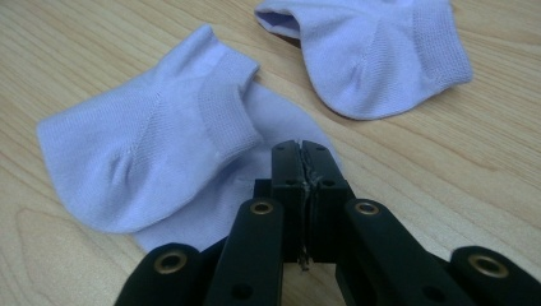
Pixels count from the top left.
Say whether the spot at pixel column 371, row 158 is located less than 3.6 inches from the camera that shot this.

no

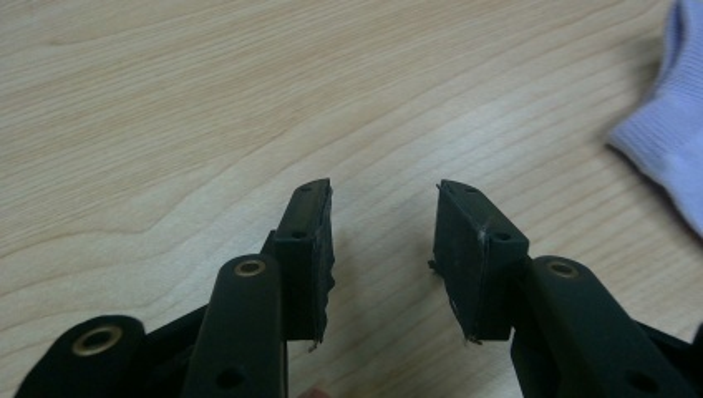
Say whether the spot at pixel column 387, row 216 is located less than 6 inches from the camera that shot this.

yes

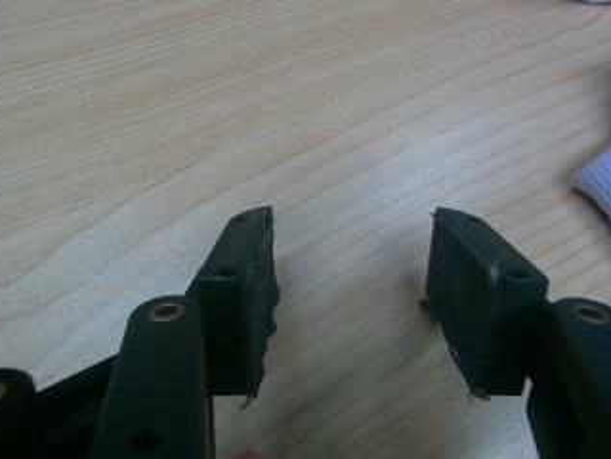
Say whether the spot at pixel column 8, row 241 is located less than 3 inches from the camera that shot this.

no

